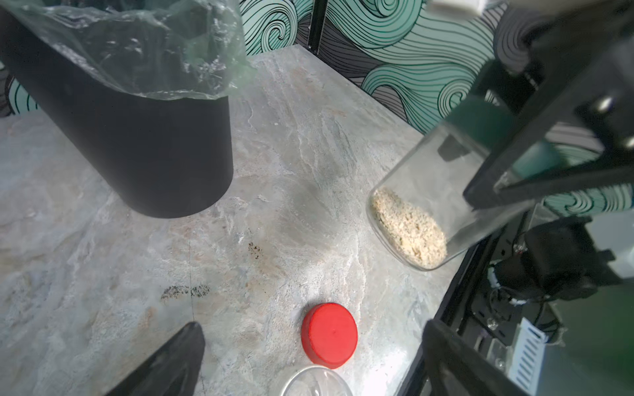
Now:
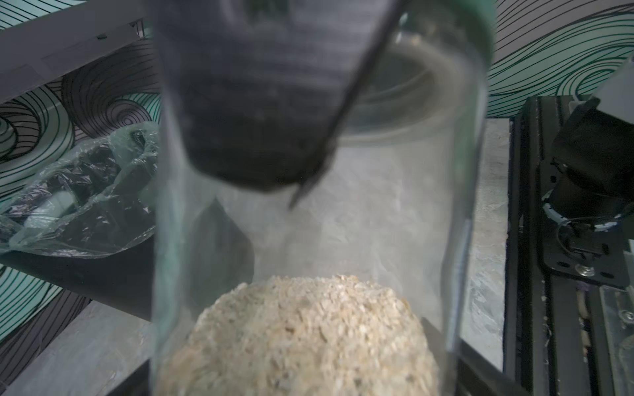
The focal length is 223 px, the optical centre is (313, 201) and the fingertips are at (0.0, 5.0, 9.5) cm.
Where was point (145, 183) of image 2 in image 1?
[197, 34]
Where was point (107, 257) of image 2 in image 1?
[118, 93]
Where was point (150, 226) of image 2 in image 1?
[181, 89]
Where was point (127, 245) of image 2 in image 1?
[147, 93]
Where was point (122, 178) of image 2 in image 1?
[180, 9]
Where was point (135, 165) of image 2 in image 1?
[199, 5]
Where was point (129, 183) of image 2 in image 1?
[184, 22]
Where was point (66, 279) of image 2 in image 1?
[45, 83]
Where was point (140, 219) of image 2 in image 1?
[176, 74]
